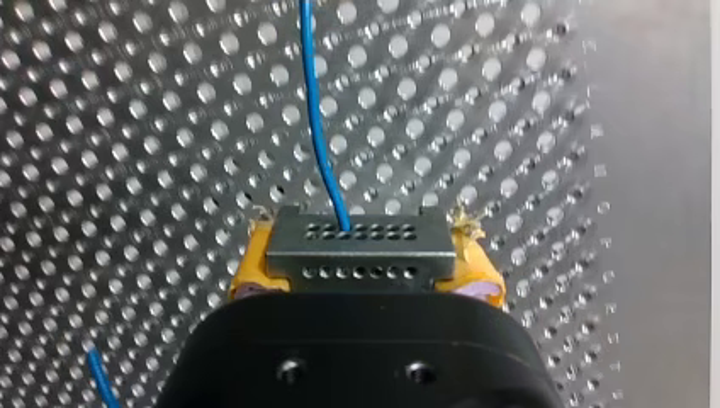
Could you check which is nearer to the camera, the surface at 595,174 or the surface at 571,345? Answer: The surface at 595,174
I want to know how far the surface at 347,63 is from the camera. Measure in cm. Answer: Approximately 24.5 cm
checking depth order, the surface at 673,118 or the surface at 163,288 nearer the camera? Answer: The surface at 673,118
